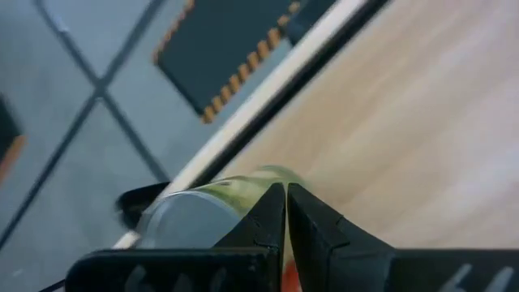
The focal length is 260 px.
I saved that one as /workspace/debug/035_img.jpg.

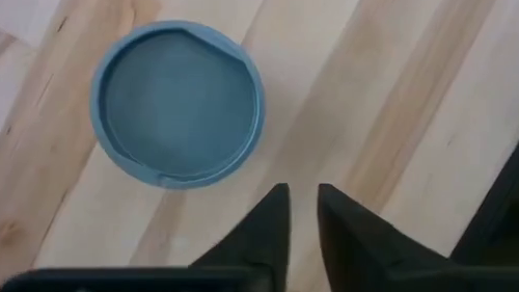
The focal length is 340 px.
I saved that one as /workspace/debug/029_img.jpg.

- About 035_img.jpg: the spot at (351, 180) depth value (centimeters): 18
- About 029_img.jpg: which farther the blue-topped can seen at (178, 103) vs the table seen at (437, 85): table
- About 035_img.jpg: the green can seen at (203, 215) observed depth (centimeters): 14
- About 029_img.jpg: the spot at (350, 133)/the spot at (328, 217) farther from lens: spot at (350, 133)
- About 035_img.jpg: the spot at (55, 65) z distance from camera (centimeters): 158
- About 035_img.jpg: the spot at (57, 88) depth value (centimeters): 158
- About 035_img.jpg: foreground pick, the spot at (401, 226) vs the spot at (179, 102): spot at (401, 226)
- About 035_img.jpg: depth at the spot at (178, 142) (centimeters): 127
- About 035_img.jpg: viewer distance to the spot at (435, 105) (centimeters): 16
